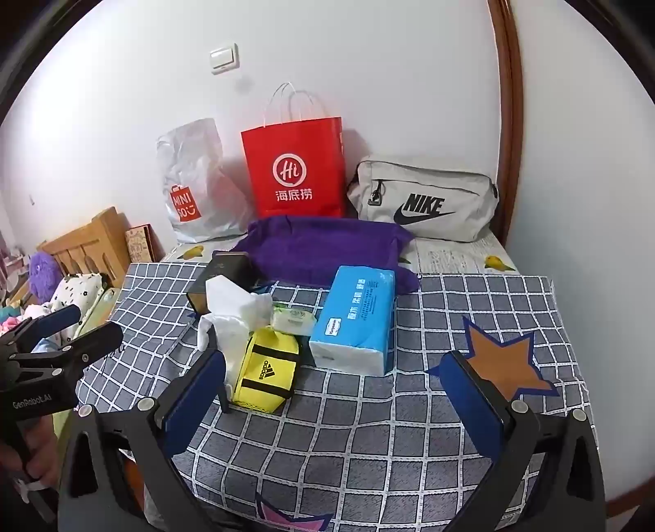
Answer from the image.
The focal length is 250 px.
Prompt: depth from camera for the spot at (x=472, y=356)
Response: roughly 29.4 cm

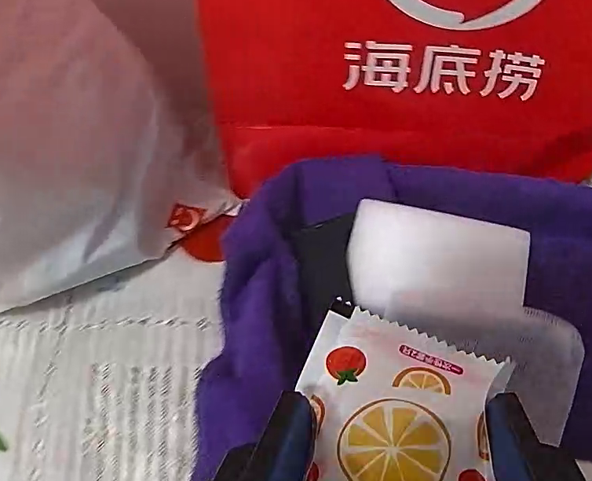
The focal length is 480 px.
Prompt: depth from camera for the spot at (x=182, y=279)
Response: roughly 24.8 cm

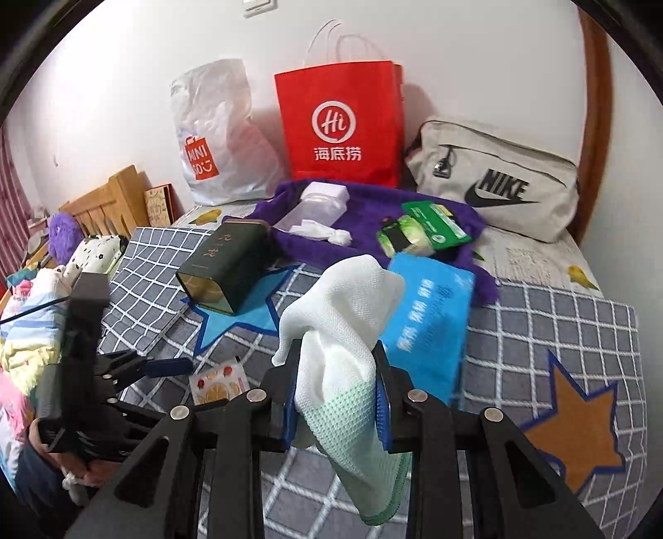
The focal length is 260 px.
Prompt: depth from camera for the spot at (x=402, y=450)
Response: roughly 6.4 cm

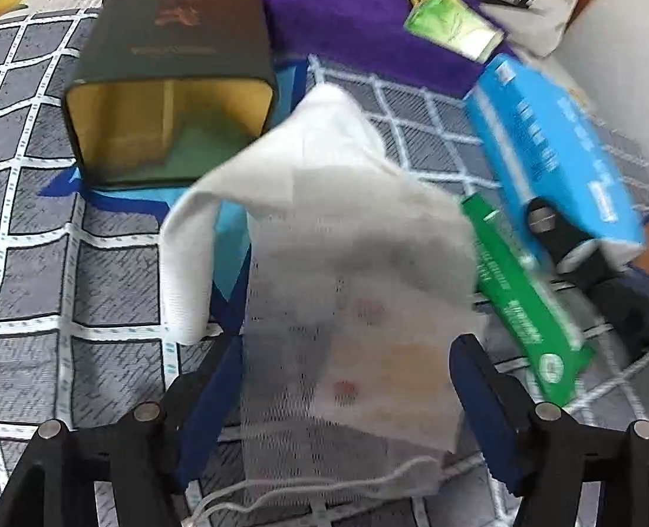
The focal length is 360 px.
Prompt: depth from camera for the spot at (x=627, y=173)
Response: roughly 33.8 cm

